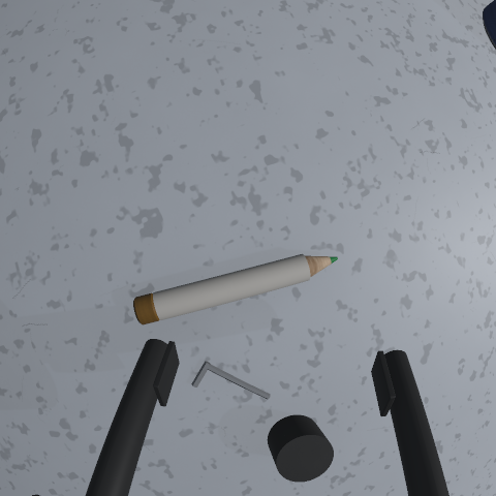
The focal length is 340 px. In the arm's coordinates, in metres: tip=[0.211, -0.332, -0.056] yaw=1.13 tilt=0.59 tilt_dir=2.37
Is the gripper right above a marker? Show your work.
Marker: pixel (227, 287)
Where the gripper would land: (262, 341)
Offset right in the picture ≈ -0.018 m
Offset up in the picture ≈ 0.027 m
Picture right, in the arm's axes = (cos(yaw), sin(yaw)) = (cos(1.13), sin(1.13)) = (0.427, 0.904)
Picture up, in the arm's axes = (-sin(yaw), cos(yaw)) = (-0.904, 0.427)
Move = offset right · picture right + offset up · picture up = -0.018 · (0.427, 0.904) + 0.027 · (-0.904, 0.427) = (-0.032, -0.005) m
New position = tip + move = (0.211, -0.332) + (-0.032, -0.005) = (0.179, -0.337) m
Distance to move = √((-0.032)² + (-0.005)²) = 0.032 m
Lined up (within 0.02 m)? 0.032 ≥ 0.02, so no
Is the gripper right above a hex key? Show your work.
Hex key: pixel (228, 377)
Where the gripper would land: (262, 341)
Offset right in the picture ≈ -0.016 m
Offset up in the picture ≈ -0.018 m
Picture right, in the arm's axes = (cos(yaw), sin(yaw)) = (cos(1.13), sin(1.13)) = (0.427, 0.904)
Picture up, in the arm's axes = (-sin(yaw), cos(yaw)) = (-0.904, 0.427)
Move = offset right · picture right + offset up · picture up = -0.016 · (0.427, 0.904) + (-0.018) · (-0.904, 0.427) = (0.009, -0.022) m
New position = tip + move = (0.211, -0.332) + (0.009, -0.022) = (0.220, -0.354) m
Distance to move = √(0.009² + (-0.022)²) = 0.024 m
Lined up (within 0.02 m)? 0.024 ≥ 0.02, so no
